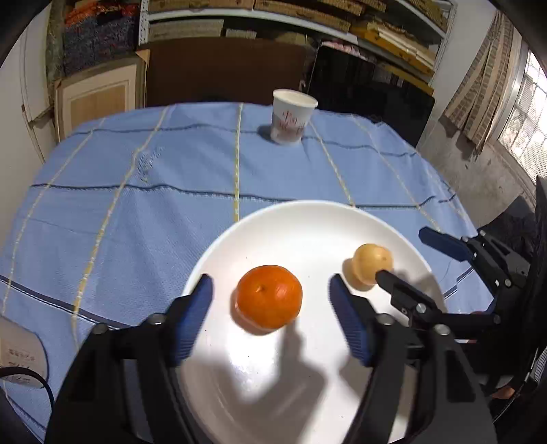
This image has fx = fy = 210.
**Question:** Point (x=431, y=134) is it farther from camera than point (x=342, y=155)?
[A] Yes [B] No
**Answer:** A

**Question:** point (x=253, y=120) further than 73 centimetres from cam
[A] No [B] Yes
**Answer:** A

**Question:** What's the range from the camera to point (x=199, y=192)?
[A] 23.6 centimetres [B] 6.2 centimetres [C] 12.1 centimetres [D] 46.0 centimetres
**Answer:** A

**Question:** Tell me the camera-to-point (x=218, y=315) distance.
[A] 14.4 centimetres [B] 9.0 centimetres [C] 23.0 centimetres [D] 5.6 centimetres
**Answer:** A

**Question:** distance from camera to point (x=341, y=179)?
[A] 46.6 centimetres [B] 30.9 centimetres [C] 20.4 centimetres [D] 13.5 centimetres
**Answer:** B

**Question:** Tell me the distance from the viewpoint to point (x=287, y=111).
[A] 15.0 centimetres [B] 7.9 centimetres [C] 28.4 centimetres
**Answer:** C

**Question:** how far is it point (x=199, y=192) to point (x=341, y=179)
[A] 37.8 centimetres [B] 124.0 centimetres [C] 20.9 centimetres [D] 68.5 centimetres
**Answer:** C

